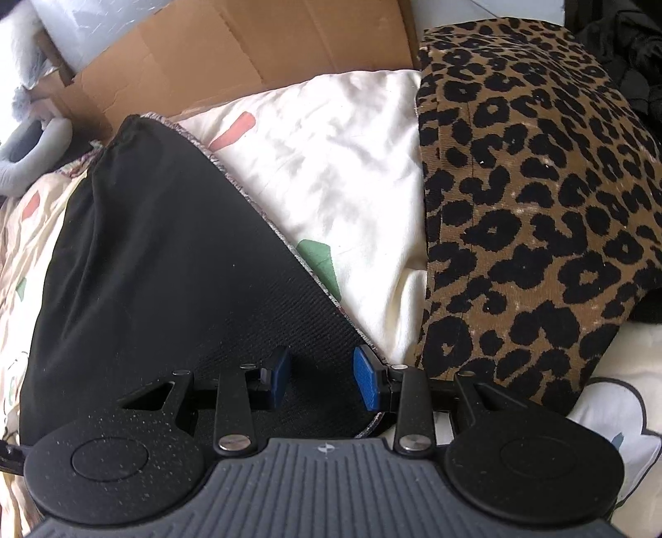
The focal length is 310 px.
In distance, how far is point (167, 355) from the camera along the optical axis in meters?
0.187

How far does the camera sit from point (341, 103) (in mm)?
287

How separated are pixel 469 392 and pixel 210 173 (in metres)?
0.272

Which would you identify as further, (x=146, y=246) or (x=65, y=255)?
(x=65, y=255)

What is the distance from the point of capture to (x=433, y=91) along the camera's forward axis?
0.537 feet

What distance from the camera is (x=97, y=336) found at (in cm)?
22.0

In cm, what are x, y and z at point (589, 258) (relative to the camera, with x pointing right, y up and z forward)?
(12.8, 1.2, 10.9)

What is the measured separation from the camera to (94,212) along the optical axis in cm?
30.4

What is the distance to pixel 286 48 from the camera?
0.334 metres

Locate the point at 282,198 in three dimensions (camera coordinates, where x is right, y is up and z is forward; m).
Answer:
(-0.039, 0.071, 0.250)

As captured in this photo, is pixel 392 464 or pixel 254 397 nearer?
pixel 392 464

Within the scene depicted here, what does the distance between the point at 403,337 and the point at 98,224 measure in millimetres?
355

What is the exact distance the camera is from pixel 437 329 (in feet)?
0.492

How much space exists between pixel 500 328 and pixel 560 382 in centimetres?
4.1

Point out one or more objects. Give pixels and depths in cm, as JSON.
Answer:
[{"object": "folded leopard-print garment", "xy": [529, 215], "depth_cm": 12.9}, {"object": "cardboard box", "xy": [231, 54], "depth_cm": 35.7}, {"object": "black garment", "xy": [165, 269], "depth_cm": 23.0}]

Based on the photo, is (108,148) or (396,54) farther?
(108,148)

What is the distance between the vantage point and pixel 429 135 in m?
0.159

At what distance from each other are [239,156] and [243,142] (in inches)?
1.04
